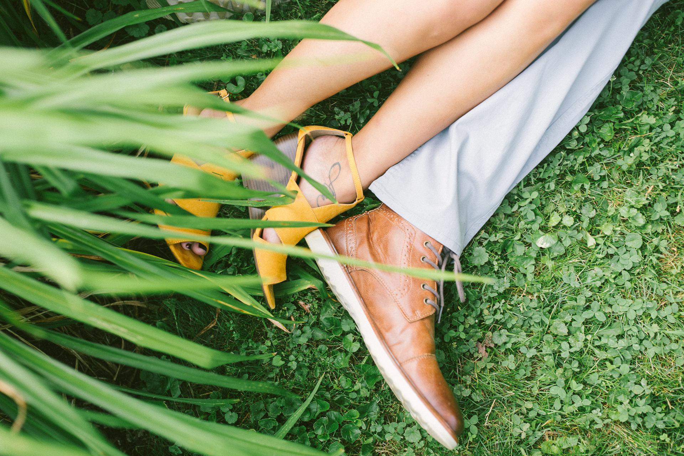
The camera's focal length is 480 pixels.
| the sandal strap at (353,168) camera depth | 54 cm |
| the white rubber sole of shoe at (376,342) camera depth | 56 cm |
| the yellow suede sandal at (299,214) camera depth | 53 cm |
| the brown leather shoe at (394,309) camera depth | 56 cm |
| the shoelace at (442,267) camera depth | 58 cm |
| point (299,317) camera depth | 61 cm |
